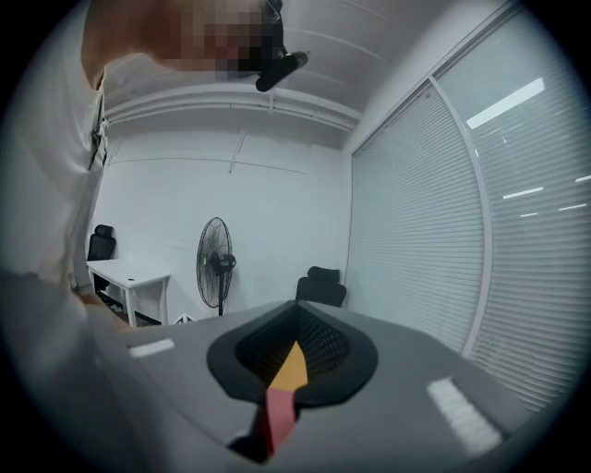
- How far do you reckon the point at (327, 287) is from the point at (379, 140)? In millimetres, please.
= 1454
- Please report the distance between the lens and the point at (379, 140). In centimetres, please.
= 98.0
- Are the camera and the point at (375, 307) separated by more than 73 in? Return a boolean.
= False
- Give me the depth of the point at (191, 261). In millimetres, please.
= 1324
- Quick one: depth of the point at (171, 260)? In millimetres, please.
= 1276
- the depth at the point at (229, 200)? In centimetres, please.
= 145.1
